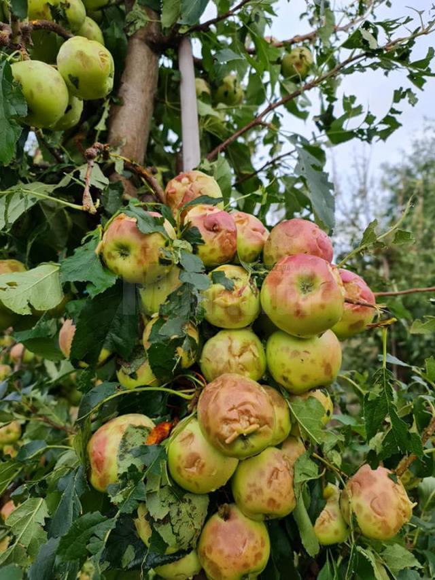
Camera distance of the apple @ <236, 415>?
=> Depth: 63.3 cm.
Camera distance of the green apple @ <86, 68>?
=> Depth: 80.2 cm.
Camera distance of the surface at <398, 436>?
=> Depth: 69.0 cm.
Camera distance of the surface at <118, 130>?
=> Depth: 91.4 cm.
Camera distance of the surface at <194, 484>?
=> Depth: 65.7 cm.
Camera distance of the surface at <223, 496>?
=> Depth: 71.1 cm.
